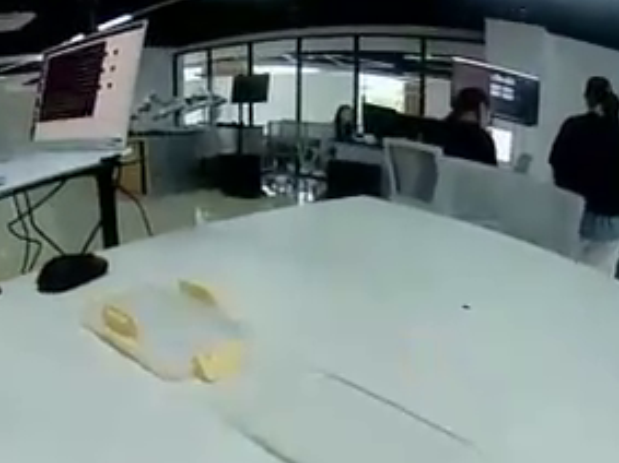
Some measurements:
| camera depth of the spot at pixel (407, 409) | 34.0 centimeters. |
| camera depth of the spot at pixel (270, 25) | 531.7 centimeters. |
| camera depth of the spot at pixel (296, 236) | 79.3 centimeters. |
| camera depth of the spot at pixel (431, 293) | 59.3 centimeters. |
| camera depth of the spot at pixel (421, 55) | 487.3 centimeters. |
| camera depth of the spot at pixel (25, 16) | 401.4 centimeters. |
